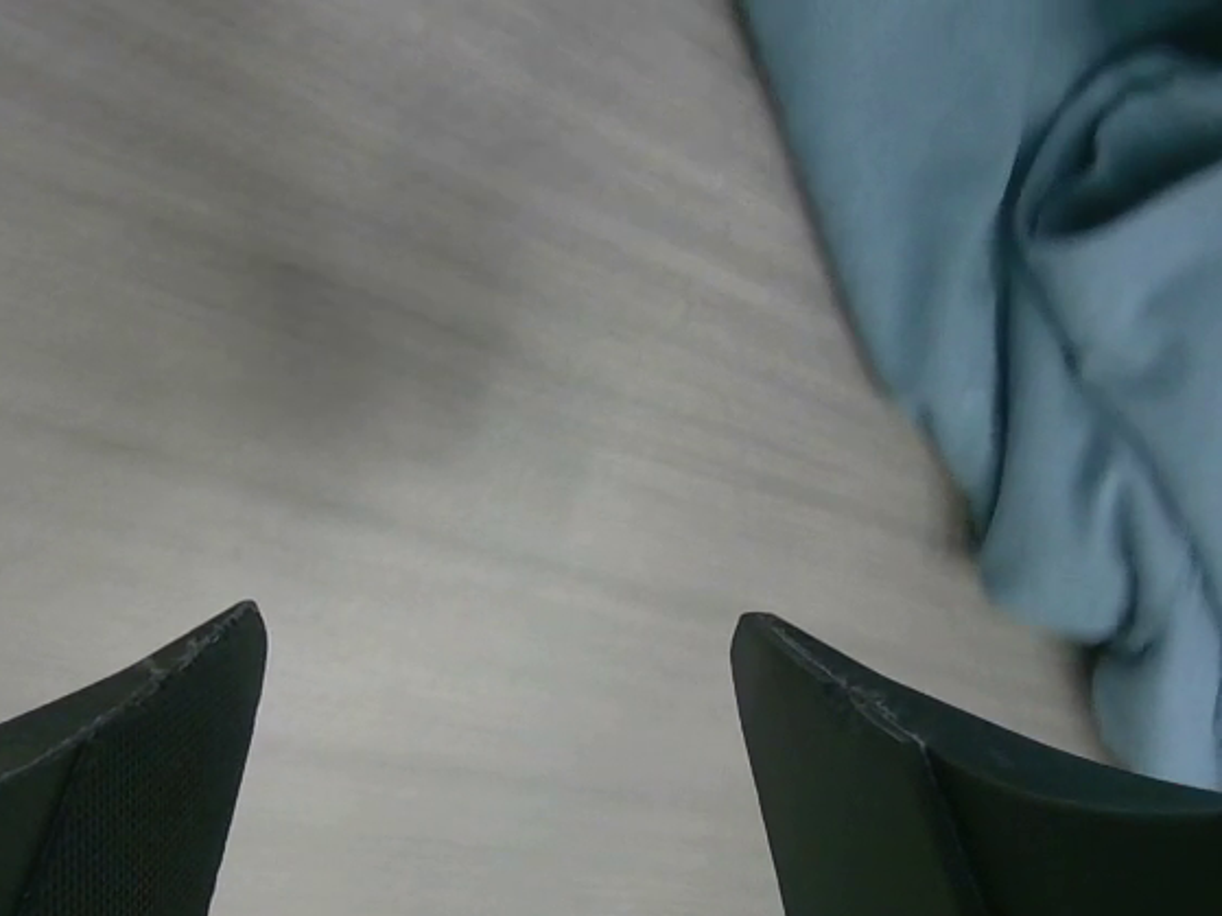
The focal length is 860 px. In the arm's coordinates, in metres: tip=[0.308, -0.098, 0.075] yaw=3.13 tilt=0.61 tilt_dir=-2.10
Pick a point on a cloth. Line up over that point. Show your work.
Cloth: at (1006, 154)
Going straight down, the gripper lands at: (419, 513)
Gap right in the image ≈ 0.139 m
Gap up in the image ≈ 0.083 m
Image right, in the arm's axes = (cos(yaw), sin(yaw)) = (cos(3.13), sin(3.13)) = (-1.000, 0.012)
Image up, in the arm's axes = (-sin(yaw), cos(yaw)) = (-0.012, -1.000)
Move = gap right × image right + gap up × image up = 0.139 × (-1.000, 0.012) + 0.083 × (-0.012, -1.000) = (-0.140, -0.081) m
Target = tip + move = (0.308, -0.098) + (-0.140, -0.081) = (0.168, -0.179) m
Distance to move = √((-0.140)² + (-0.081)²) = 0.162 m
Lined up before the move (within 0.02 m)? 0.162 ≥ 0.02, so no
